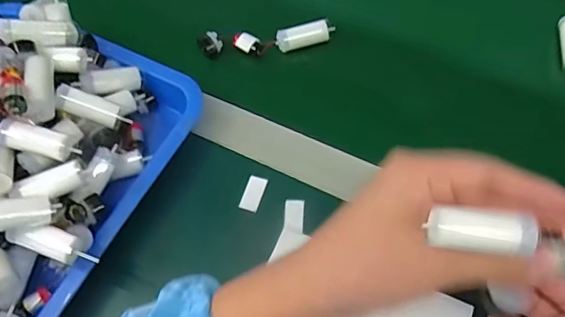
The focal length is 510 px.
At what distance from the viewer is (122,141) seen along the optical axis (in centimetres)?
43.7

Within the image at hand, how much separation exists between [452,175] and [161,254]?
0.242 meters

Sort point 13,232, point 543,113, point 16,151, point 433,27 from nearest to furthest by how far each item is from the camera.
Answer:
point 13,232 → point 16,151 → point 543,113 → point 433,27

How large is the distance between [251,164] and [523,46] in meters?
0.377

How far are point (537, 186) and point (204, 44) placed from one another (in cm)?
33.3

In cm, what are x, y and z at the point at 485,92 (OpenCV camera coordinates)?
(24.9, -8.1, 62.1)

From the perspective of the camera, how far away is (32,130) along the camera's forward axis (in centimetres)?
38.1

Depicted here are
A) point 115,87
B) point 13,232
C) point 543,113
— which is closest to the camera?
point 13,232

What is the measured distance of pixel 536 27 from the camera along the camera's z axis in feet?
1.933

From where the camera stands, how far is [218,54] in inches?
19.82

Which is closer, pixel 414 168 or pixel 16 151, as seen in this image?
pixel 414 168

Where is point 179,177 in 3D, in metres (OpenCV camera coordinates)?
(-0.086, 0.016, 0.420)

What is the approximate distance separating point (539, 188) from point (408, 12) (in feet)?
1.443

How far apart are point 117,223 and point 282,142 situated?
15.3cm

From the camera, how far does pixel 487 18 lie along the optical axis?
0.618 meters

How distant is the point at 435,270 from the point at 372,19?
1.553 ft

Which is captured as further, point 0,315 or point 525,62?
point 525,62

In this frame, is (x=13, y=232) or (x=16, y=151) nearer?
(x=13, y=232)

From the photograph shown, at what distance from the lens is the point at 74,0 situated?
653mm

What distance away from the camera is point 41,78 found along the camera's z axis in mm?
379

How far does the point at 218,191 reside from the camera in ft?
1.399

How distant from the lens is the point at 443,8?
2.095 feet

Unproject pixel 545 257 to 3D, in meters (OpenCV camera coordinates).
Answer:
(0.133, 0.050, 0.256)
